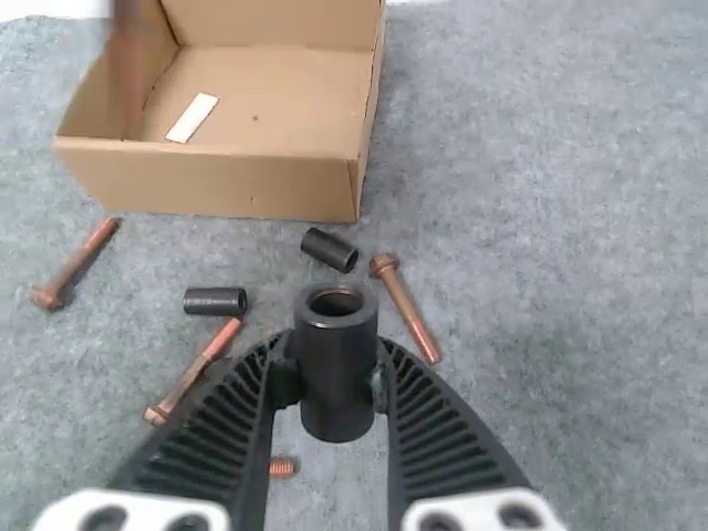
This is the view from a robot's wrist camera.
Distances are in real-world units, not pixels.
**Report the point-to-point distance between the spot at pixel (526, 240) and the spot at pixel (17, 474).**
My estimate is 0.330 m.

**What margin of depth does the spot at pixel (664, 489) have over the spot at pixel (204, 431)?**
The spot at pixel (664, 489) is farther by 0.160 m.

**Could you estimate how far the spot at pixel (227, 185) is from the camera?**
It's about 0.319 m away.

